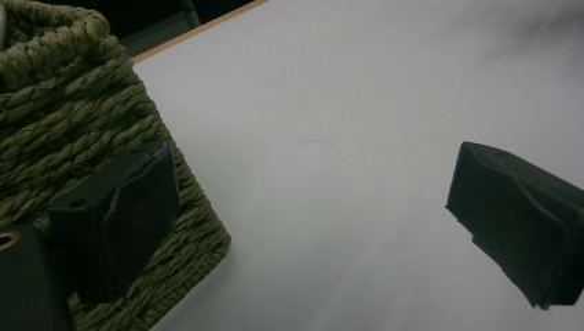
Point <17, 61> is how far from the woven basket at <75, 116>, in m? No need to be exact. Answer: approximately 0.02 m
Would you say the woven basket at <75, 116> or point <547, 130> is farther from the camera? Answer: point <547, 130>
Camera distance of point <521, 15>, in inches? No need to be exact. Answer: approximately 13 in
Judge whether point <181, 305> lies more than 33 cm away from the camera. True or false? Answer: false
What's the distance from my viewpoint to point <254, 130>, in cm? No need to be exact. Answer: approximately 24 cm
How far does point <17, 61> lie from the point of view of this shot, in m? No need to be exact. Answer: approximately 0.08 m
